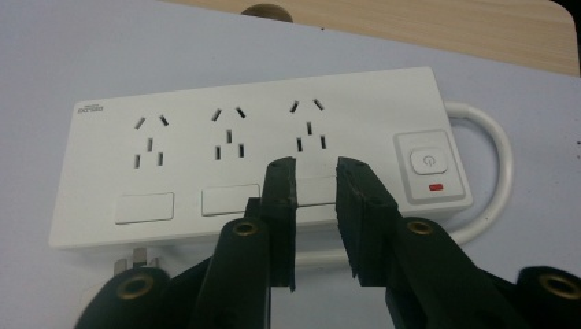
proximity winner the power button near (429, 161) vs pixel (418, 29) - the power button near (429, 161)
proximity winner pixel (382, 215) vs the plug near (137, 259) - pixel (382, 215)
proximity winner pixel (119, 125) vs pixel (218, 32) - pixel (119, 125)
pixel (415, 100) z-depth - 16.7 centimetres
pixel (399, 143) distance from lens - 15.7 centimetres
